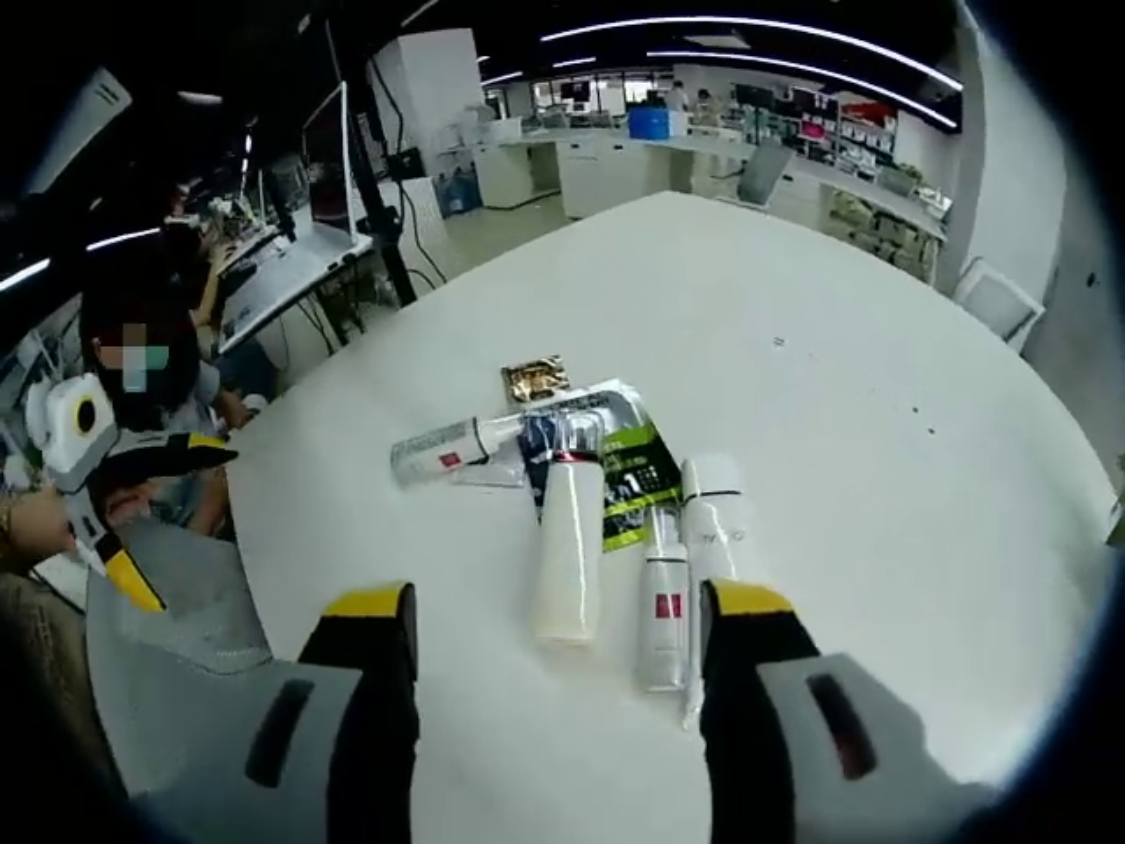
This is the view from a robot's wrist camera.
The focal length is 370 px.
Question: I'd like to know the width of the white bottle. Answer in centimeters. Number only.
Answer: 3.7

